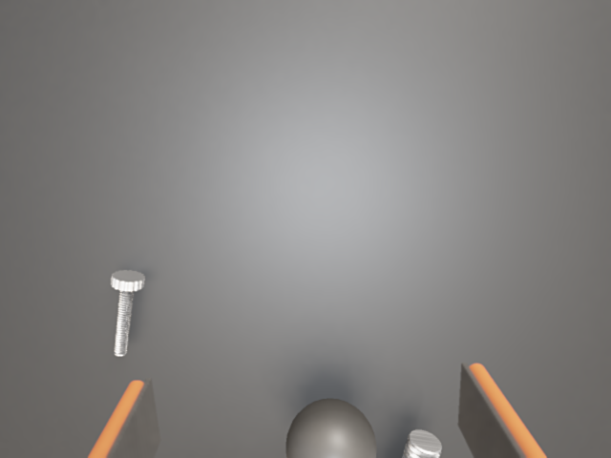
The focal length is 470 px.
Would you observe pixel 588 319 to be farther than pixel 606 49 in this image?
Yes

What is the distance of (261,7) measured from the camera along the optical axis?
0.192 metres

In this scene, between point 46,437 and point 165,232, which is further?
point 46,437

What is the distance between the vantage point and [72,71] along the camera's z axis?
0.197 m

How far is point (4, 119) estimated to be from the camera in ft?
0.664

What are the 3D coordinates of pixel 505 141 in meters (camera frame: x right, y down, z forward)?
(0.088, -0.039, 0.208)

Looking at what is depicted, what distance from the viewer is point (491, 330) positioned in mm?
232

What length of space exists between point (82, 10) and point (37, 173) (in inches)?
2.83

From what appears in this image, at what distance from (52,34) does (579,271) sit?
25.8 centimetres

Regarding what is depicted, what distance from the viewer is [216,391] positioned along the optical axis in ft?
0.783

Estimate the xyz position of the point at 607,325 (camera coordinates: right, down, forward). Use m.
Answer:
(0.149, 0.048, 0.232)

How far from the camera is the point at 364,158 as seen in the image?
20.9 centimetres

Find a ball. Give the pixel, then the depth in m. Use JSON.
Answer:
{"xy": [330, 432], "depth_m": 0.206}

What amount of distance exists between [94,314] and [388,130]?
0.535ft

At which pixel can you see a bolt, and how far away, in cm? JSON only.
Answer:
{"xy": [127, 287], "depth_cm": 20.8}

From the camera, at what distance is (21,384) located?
0.236 meters

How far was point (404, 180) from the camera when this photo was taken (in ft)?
0.694

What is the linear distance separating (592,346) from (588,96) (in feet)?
0.401

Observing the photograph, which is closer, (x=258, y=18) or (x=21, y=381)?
(x=258, y=18)
